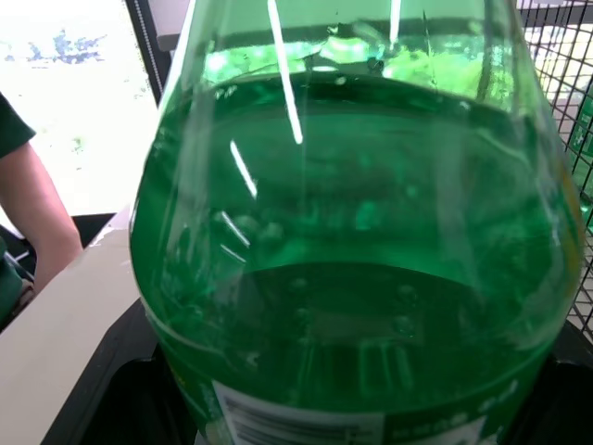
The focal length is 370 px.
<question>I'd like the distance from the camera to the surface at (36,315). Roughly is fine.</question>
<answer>11 in</answer>
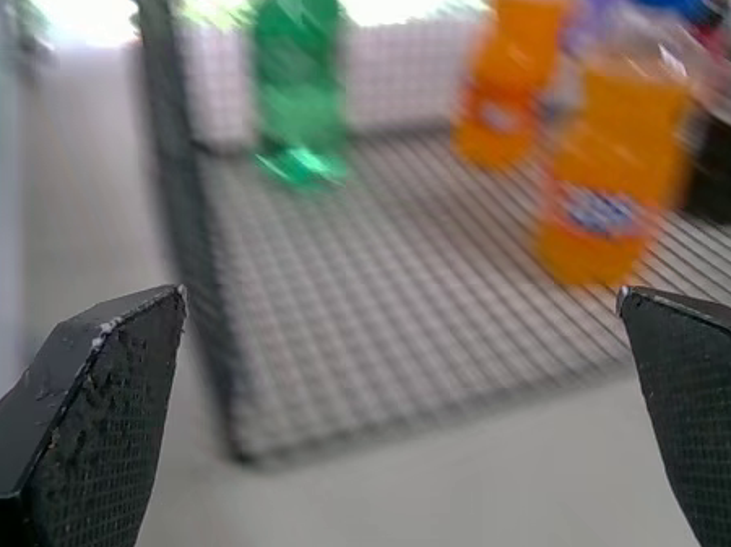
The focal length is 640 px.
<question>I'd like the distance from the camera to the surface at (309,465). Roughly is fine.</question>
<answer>10 in</answer>
